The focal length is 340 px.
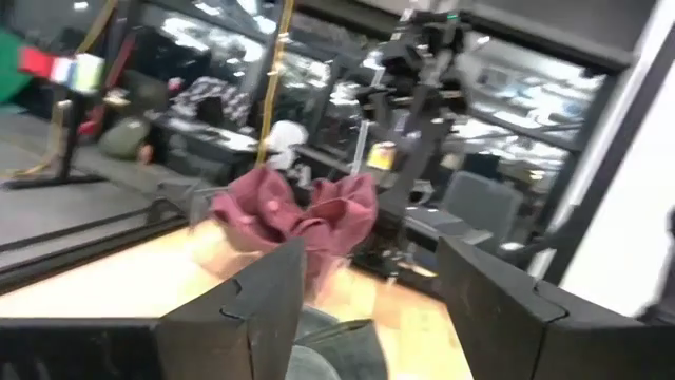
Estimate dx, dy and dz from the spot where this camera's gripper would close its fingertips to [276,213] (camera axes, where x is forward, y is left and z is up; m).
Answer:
(0.412, 0.108, -0.012)

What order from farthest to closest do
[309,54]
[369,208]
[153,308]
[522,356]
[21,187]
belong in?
[309,54] → [21,187] → [369,208] → [153,308] → [522,356]

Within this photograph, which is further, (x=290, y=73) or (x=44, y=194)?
(x=290, y=73)

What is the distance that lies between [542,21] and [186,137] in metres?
2.62

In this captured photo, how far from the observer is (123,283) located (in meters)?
0.45

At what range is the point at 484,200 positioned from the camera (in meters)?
2.68

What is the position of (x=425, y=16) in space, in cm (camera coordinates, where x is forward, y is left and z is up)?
(52.2, -13.0, 27.3)

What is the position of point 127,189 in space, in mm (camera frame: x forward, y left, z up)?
(3247, 2051, 37)

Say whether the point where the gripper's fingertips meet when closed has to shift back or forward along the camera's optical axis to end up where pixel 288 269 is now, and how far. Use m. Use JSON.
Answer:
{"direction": "back", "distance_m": 0.029}

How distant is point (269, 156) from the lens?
2.88 m

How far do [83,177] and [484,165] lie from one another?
3802 mm

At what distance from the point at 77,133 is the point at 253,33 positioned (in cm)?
190.4

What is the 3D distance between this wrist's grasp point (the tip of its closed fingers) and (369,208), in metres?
0.40

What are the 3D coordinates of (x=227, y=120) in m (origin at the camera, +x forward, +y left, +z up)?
(3.642, 1.215, 0.775)

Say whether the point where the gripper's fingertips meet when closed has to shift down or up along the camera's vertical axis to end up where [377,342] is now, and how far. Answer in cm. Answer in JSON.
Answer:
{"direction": "down", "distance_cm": 14.8}

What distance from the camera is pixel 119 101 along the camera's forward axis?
237.9 centimetres

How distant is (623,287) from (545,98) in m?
1.94

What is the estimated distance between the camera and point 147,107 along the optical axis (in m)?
2.46

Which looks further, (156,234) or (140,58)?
(140,58)

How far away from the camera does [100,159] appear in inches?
145.19

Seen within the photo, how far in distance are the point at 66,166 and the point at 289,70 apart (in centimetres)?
214.5

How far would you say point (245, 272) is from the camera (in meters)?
0.08

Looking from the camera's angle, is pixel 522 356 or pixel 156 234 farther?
pixel 156 234

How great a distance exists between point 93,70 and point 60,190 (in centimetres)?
108.8

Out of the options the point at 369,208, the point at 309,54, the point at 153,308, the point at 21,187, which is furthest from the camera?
the point at 309,54

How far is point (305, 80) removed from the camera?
11.176 feet

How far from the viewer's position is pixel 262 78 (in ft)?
11.97
